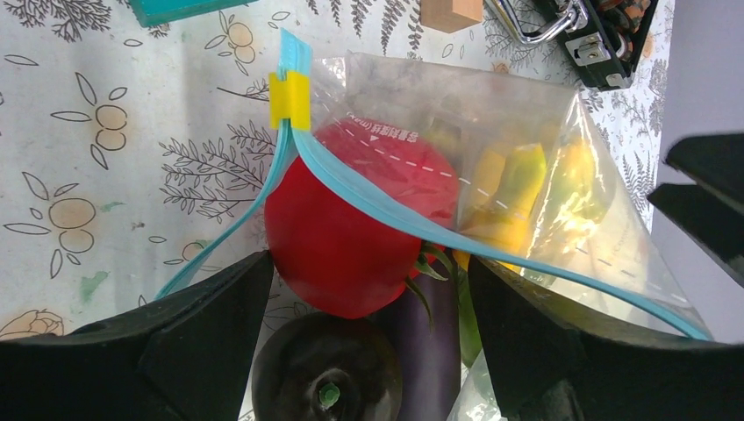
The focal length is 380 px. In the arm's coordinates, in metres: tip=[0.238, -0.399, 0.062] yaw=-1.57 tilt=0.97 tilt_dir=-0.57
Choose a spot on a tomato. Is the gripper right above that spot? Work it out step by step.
Tomato: pixel (346, 231)
Going straight down, the gripper lands at: (368, 262)
Error right in the picture ≈ -0.018 m
Error up in the picture ≈ 0.015 m
Picture right, in the arm's axes = (cos(yaw), sin(yaw)) = (cos(-1.57), sin(-1.57)) = (0.001, -1.000)
Picture up, in the arm's axes = (-sin(yaw), cos(yaw)) = (1.000, 0.001)
Move = error right · picture right + error up · picture up = -0.018 · (0.001, -1.000) + 0.015 · (1.000, 0.001) = (0.015, 0.018) m
New position = tip + move = (0.238, -0.399) + (0.015, 0.018) = (0.253, -0.381) m
Length of the move = √(0.015² + 0.018²) = 0.023 m
Lined up (within 0.02 m)? 0.023 ≥ 0.02, so no
